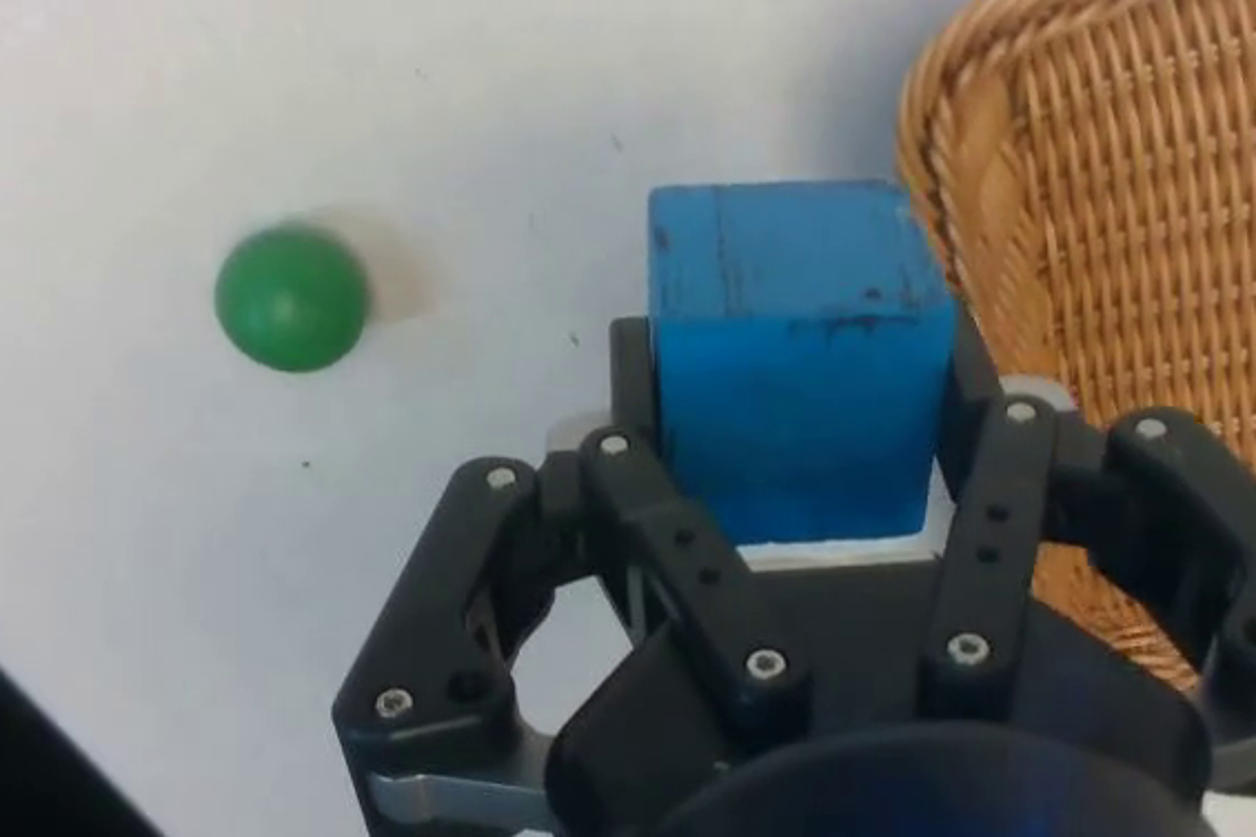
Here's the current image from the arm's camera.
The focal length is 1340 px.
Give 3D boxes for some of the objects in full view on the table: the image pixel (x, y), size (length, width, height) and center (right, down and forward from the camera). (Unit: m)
green ball: [294, 298], [0.042, 0.030, 0.040], [-0.098, -0.040, 0.413] m

